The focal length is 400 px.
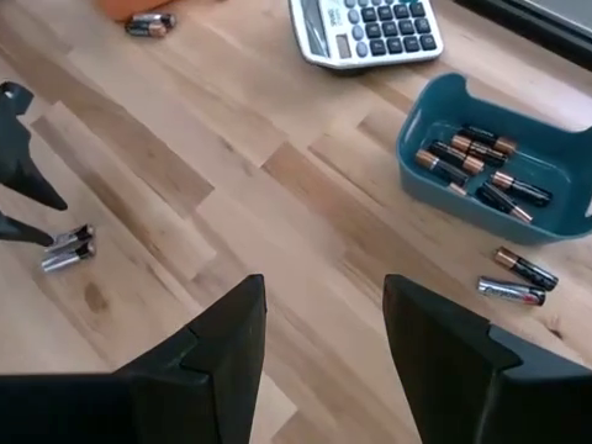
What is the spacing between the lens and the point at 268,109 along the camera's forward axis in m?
0.42

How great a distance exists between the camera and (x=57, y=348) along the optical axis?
363 millimetres

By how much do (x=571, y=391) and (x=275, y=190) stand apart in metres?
0.35

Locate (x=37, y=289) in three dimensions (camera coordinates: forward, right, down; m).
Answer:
(0.385, -0.252, 0.065)

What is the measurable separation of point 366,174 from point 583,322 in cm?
21.2

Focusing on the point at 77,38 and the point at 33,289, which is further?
the point at 77,38

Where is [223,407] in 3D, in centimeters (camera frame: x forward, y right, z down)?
(6.3, -1.1, 2.9)

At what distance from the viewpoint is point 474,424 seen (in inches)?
2.53

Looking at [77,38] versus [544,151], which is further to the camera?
[77,38]

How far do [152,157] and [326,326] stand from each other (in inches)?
9.76

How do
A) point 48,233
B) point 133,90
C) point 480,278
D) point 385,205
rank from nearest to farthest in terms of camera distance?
1. point 480,278
2. point 385,205
3. point 48,233
4. point 133,90

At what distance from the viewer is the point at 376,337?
331mm

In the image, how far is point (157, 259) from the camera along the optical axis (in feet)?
1.24

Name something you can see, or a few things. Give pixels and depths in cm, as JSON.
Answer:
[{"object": "teal bin", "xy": [518, 162], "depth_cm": 35.7}]

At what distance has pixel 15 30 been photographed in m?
0.51

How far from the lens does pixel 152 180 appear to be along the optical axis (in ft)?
1.34

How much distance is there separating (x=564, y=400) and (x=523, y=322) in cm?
31.8

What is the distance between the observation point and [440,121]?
0.38 meters
